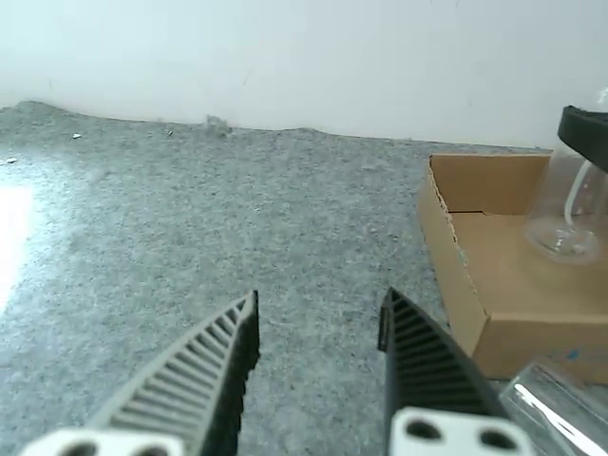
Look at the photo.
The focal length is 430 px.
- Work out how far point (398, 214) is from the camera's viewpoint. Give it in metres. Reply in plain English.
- Its depth is about 0.435 meters.
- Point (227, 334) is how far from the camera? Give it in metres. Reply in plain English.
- 0.106 meters, roughly.
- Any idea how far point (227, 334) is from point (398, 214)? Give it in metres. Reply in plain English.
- I'd say 0.352 meters.
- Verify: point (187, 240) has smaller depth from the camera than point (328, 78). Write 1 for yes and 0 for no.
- 1
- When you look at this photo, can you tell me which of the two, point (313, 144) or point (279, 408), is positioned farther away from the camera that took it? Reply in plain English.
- That's point (313, 144).
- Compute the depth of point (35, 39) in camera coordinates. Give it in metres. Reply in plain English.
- Close to 0.581 meters.
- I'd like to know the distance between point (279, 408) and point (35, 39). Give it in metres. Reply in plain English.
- Roughly 0.595 meters.
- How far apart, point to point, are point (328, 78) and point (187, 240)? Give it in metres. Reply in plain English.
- The distance is about 0.283 meters.
